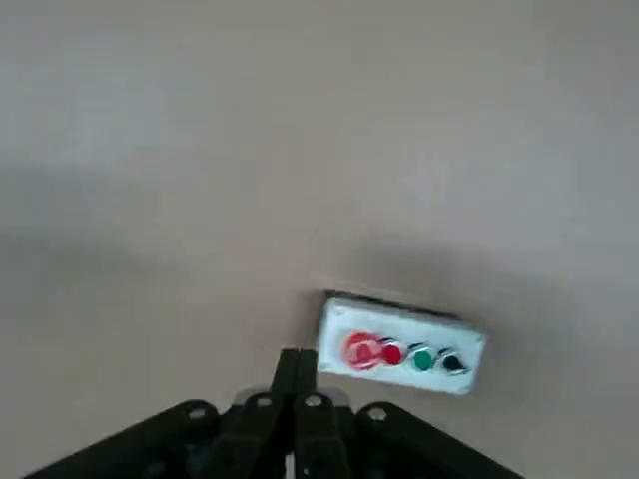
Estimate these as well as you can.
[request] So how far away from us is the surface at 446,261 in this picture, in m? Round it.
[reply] 0.45 m.
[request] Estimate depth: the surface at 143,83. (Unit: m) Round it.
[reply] 0.39 m.
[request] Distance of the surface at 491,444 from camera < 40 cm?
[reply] No.
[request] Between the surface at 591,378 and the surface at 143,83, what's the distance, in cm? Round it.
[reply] 64 cm.
